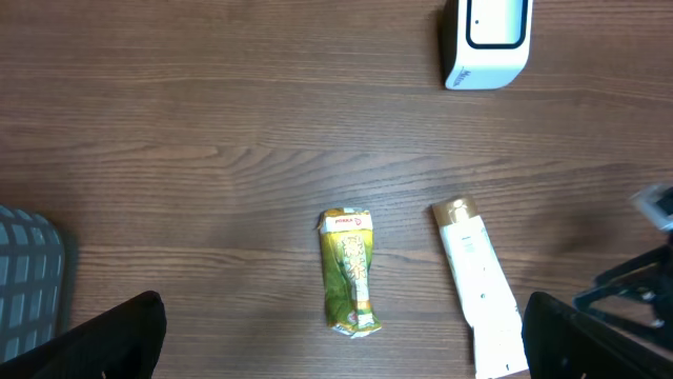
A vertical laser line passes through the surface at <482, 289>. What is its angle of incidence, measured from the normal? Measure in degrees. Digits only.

12

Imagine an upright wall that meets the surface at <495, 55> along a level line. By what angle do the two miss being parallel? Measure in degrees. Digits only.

70

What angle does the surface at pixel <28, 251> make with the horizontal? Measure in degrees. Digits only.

77

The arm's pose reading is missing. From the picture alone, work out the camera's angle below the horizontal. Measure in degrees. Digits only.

81

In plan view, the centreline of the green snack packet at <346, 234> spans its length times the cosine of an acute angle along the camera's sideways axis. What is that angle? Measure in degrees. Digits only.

88

